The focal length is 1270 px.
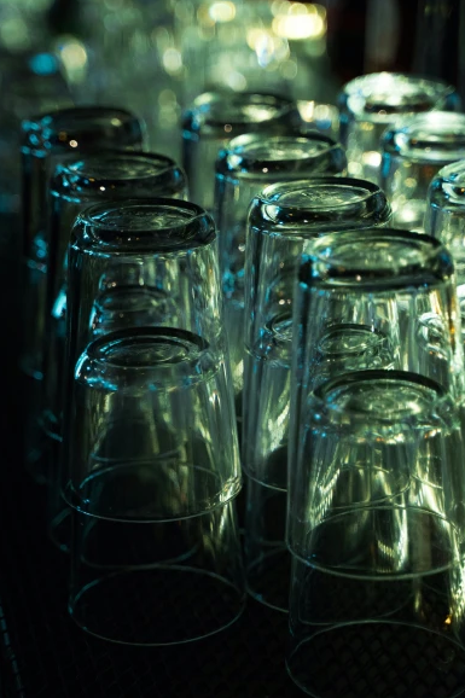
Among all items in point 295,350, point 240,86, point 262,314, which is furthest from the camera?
point 240,86

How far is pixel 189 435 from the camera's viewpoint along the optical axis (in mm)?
721

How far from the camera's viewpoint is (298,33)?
5.03 feet

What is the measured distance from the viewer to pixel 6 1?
2148mm

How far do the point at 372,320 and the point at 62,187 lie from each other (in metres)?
0.29

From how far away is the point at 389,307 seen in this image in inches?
25.1

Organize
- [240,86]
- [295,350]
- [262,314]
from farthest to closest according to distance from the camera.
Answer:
[240,86]
[262,314]
[295,350]

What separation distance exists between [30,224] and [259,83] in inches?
19.8

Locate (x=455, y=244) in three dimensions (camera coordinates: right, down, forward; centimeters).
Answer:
(13, -6, 75)

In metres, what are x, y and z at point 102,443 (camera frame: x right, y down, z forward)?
(-0.08, 0.06, 0.77)

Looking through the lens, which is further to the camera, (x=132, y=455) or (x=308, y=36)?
(x=308, y=36)

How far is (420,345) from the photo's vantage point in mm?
644

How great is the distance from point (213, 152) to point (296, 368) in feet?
1.19

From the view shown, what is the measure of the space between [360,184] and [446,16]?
0.44 meters

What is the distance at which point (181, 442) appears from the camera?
731 millimetres

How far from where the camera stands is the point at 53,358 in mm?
927

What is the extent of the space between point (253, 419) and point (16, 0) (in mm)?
1587

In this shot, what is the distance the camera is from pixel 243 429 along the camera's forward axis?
791 mm

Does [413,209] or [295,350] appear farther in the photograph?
[413,209]

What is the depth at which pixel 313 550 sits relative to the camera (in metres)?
0.66

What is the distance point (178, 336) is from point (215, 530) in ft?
0.42

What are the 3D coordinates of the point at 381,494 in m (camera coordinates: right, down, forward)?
(0.08, 0.08, 0.67)
